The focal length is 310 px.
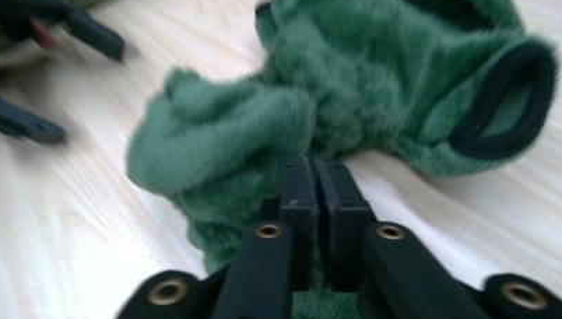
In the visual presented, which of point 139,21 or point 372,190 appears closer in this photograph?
point 372,190

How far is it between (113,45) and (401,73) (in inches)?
8.25

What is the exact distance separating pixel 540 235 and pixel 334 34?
0.139 metres

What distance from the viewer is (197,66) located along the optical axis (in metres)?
0.230

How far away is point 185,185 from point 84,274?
0.092 meters

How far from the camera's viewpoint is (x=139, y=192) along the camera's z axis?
0.177 metres

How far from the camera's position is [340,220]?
73 millimetres

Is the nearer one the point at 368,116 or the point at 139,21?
the point at 368,116

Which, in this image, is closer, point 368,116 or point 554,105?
point 368,116

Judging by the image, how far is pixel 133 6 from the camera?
0.290 m

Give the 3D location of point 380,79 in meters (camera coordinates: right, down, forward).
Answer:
(0.050, -0.040, 0.150)

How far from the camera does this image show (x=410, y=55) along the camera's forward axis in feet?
0.483

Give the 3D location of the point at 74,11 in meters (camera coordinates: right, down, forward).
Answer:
(-0.152, -0.108, 0.221)

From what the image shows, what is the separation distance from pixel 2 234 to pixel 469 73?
26.3 cm

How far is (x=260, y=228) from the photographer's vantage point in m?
0.070

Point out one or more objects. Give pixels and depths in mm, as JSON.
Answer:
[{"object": "plush fabric", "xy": [348, 97], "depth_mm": 145}]

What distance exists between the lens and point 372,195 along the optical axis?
0.157 m

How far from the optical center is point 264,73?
0.509 feet
